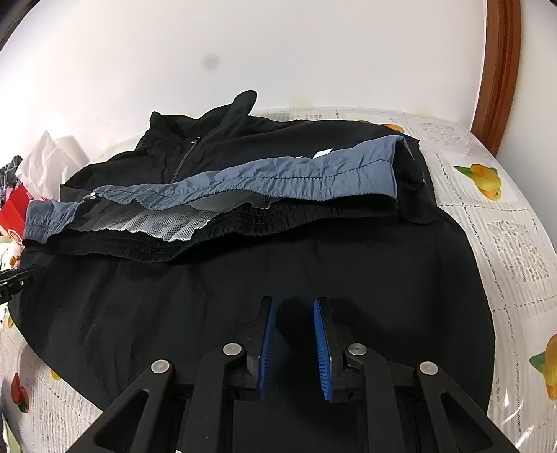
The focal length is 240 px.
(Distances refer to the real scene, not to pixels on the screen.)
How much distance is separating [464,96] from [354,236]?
44.9 cm

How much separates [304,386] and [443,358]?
83 mm

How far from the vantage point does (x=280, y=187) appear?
0.158 metres

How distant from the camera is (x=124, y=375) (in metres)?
0.119

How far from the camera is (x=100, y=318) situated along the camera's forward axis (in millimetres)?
153

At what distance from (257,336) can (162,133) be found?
1.217 feet

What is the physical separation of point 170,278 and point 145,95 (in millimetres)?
449

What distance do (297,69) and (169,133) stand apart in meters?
0.249

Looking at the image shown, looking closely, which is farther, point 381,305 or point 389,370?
point 381,305

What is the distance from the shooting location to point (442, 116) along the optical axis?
36.2 cm

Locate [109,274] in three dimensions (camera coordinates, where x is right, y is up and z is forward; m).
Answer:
(-0.171, -0.045, 0.189)

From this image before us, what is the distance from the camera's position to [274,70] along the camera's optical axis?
0.364 m

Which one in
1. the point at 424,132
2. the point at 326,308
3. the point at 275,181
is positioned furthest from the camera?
the point at 424,132

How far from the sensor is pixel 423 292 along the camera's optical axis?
0.416 feet

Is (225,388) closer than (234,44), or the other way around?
(225,388)

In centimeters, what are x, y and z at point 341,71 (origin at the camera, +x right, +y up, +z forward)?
(10.8, 28.2, 35.0)

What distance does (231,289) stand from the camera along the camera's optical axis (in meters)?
0.159

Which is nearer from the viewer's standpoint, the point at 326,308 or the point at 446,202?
the point at 326,308

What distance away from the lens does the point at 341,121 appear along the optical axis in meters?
0.290

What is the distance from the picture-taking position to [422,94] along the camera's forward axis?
0.344 meters

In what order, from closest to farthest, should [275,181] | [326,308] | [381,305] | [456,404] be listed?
[456,404] < [326,308] < [381,305] < [275,181]

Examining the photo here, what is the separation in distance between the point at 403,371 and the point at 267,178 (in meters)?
0.141

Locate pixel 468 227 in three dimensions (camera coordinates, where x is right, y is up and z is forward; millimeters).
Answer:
(189, 2, 180)
